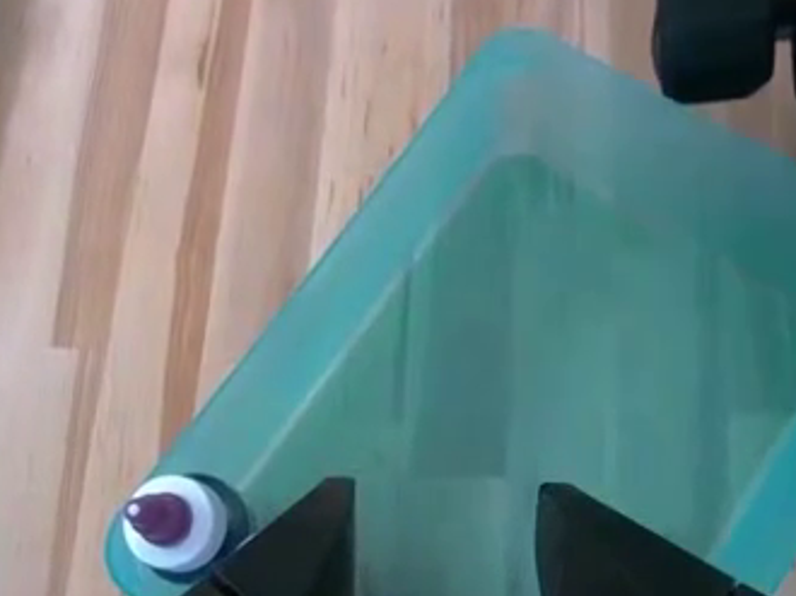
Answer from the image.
How far must you still advance to be level with the green tray at (611, 310) (millimetres)? No need to be exact. Say it as you would aloud.
two hundred thirty-two millimetres
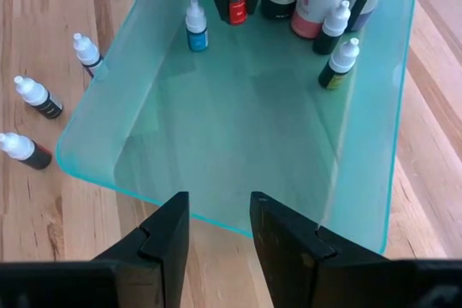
How far must you still advance to be level with the small bottle at (36, 95) (millimetres)? No need to be exact. Say it as you would aloud.
one hundred twenty-seven millimetres
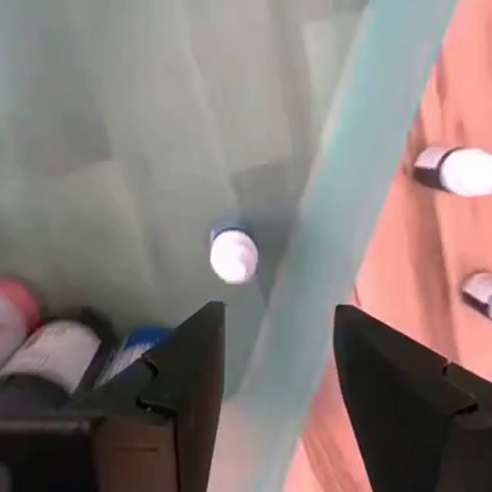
How far must you still advance to be level with the white cap at (234, 246) (millimetres)? No need to be exact. Say it as you would aloud.
fifty-six millimetres
